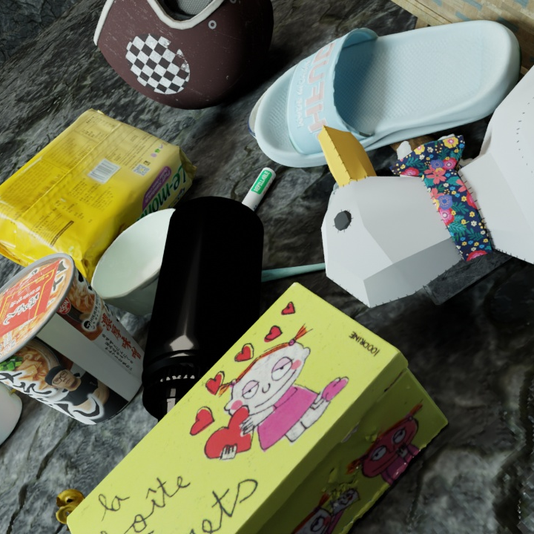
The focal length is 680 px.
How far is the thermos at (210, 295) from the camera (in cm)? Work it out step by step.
Opposite edges: (202, 196), (161, 419)
True span across the line of sight ≈ 18.2 cm
Span in pixels = sqrt((202 - 161)^2 + (419 - 196)^2) = 227 px
Depth = focal length * true span / span in pixels = 680 * 18.2 / 227 = 54.5 cm
